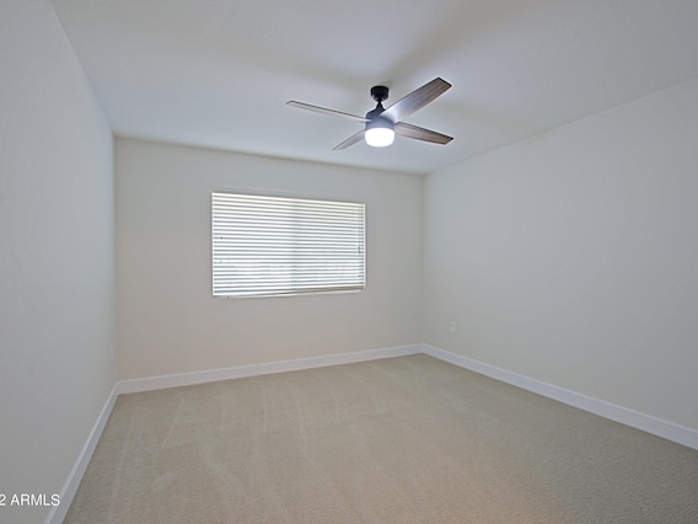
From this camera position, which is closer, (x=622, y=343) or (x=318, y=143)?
(x=622, y=343)

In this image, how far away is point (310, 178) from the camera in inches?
173

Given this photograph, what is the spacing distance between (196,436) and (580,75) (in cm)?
358

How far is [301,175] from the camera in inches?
171

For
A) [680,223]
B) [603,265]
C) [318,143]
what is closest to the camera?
[680,223]

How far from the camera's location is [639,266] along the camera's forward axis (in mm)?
2646

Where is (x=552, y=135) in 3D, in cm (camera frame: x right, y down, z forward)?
(186, -115, 327)

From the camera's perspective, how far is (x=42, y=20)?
5.51 ft

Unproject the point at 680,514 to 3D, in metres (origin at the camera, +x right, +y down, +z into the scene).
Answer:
(1.61, 1.23, 1.72)

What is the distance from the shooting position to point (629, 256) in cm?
271

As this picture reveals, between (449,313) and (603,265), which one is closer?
(603,265)

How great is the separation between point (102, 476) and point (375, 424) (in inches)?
68.1

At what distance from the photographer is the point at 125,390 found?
360cm

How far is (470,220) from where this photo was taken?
4237 mm

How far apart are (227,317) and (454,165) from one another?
316 cm

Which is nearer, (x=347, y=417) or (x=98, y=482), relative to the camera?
(x=98, y=482)

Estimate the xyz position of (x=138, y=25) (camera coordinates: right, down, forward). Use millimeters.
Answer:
(-1057, -1192, 1904)

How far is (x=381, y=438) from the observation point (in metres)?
2.57

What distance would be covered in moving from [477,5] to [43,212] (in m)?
2.18

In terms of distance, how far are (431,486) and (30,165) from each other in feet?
7.97

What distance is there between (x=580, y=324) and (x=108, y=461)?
360cm

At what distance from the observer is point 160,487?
82.1 inches

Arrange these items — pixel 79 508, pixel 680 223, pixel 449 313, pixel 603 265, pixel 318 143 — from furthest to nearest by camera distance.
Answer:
1. pixel 449 313
2. pixel 318 143
3. pixel 603 265
4. pixel 680 223
5. pixel 79 508
